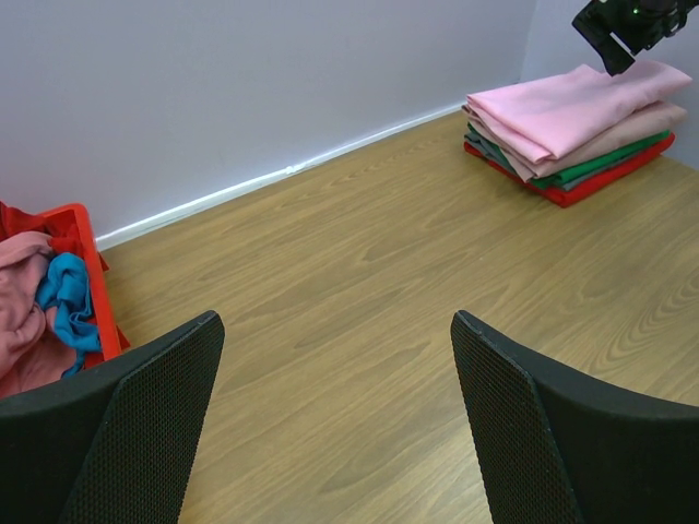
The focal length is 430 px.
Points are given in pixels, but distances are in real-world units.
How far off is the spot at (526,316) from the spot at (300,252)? 30.1 cm
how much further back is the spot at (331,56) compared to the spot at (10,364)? 27.1 cm
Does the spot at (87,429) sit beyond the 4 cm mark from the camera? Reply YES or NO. YES
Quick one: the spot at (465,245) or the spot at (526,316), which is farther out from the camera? the spot at (465,245)
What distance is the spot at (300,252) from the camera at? 59.2 cm
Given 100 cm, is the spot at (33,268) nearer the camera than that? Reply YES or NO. YES
